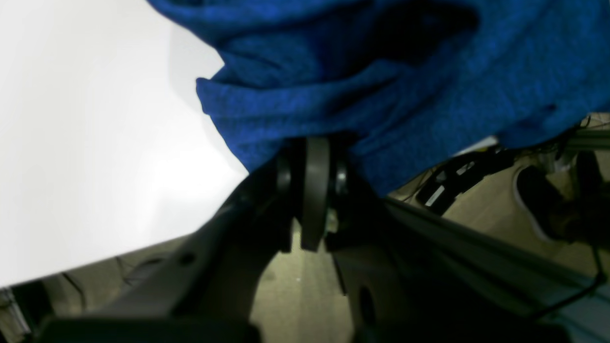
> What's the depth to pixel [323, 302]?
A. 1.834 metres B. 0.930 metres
B. 0.930 metres
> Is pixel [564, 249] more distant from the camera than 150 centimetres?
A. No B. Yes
A. No
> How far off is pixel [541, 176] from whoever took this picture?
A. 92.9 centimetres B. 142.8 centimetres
A. 92.9 centimetres
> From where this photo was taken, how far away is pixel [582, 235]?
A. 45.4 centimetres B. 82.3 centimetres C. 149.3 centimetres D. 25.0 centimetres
B. 82.3 centimetres
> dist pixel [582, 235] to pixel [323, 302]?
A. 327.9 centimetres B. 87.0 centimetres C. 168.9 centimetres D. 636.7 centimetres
B. 87.0 centimetres
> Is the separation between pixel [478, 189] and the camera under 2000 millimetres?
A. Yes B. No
A. Yes
